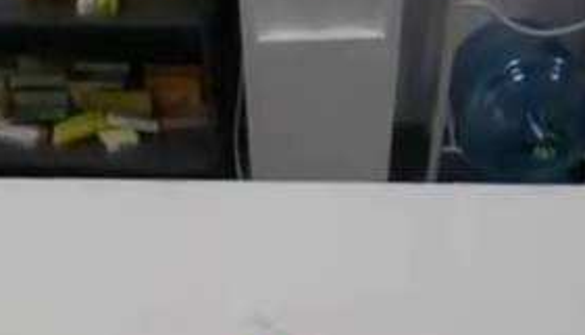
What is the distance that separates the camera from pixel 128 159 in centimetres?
159.7

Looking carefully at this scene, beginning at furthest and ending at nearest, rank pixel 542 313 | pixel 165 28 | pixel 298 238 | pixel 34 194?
pixel 165 28 → pixel 34 194 → pixel 298 238 → pixel 542 313

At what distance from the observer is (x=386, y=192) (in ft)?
1.202

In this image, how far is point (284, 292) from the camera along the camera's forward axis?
1.014ft

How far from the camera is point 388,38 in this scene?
132.2 cm

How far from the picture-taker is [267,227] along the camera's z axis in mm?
346

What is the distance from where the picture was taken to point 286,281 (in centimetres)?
31.4

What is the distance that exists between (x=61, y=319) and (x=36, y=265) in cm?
4.2

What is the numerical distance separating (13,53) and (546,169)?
127.3cm

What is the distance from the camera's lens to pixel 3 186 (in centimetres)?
37.9

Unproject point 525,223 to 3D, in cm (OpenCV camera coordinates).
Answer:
(11.2, 2.8, 34.4)

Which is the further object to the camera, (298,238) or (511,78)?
(511,78)

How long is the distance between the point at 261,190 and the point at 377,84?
1033 mm

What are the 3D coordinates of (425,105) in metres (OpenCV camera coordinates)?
(0.321, -0.147, 1.761)

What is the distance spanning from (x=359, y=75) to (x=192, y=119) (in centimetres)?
50.2

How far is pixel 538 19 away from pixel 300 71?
61.5cm

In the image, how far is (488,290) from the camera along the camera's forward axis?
12.15 inches

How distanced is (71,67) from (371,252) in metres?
1.525

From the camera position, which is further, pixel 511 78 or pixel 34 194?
pixel 511 78

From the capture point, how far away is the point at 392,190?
0.368 m

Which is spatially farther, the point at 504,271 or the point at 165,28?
the point at 165,28

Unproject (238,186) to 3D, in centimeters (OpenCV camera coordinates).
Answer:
(-3.0, 1.1, 37.4)

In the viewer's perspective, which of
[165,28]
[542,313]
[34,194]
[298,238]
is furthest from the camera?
[165,28]
